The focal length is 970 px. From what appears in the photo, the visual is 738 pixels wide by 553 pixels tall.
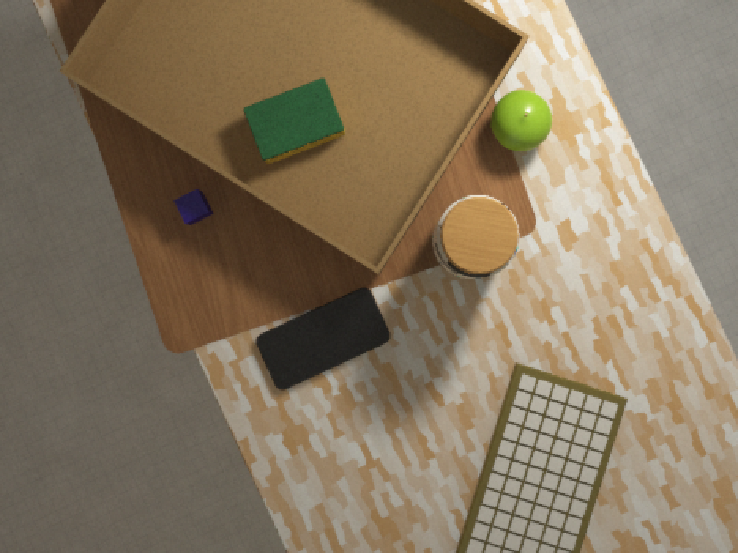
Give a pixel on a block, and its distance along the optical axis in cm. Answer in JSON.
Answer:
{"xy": [193, 207], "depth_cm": 107.4}

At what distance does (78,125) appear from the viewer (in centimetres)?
198.0

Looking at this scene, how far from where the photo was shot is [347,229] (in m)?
1.10

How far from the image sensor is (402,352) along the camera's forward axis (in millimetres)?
1097

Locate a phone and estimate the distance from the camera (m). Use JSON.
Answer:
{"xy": [322, 339], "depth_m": 1.090}

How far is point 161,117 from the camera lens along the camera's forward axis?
1.10m

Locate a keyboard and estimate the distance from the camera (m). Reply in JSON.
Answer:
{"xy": [530, 509], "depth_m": 1.074}

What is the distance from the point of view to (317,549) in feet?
3.60

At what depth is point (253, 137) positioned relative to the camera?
110.0 cm

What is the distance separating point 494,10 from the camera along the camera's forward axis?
3.601ft

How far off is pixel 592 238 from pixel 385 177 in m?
0.24

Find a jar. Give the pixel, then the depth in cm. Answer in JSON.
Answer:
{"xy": [475, 237], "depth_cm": 95.3}

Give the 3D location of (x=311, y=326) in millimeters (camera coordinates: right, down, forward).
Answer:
(-64, 56, 1090)

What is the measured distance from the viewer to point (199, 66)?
110.2cm

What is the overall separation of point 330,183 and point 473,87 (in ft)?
0.64

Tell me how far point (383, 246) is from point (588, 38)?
1063mm

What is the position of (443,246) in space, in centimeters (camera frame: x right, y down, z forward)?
(7.4, -3.0, 95.5)

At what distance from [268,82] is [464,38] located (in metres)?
0.23
